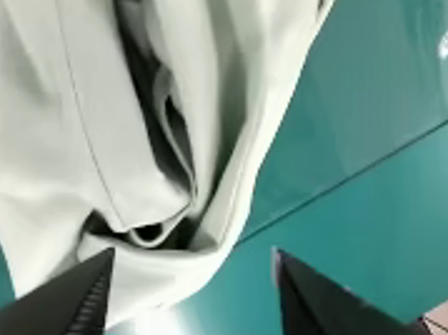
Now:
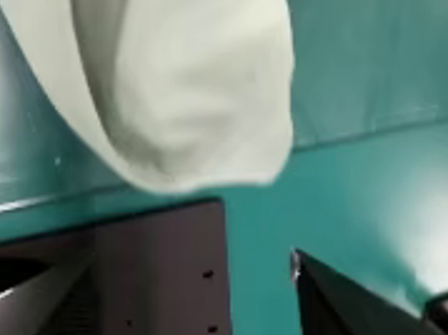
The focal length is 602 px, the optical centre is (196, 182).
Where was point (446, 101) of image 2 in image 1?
[258, 214]
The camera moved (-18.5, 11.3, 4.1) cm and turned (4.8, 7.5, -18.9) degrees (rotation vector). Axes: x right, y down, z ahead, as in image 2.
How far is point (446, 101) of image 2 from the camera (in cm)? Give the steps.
Same point in image 1: (258, 214)
Lens distortion: small
Corrected for the turn = (258, 214) rotated by (-4.8, -7.5, 18.9) degrees = (158, 269)
Shift in x = 158 - 446 = -288 px
Pixels from centre = 158 - 196 = -38 px
Depth = (focal length * move right - pixels from centre * move ahead) / shift = (602 * (-18.5) - (-38) * 4.1) / (-288) = (-11137 - (-155.8)) / (-288) = -10981.2 / (-288) = 38.1 cm
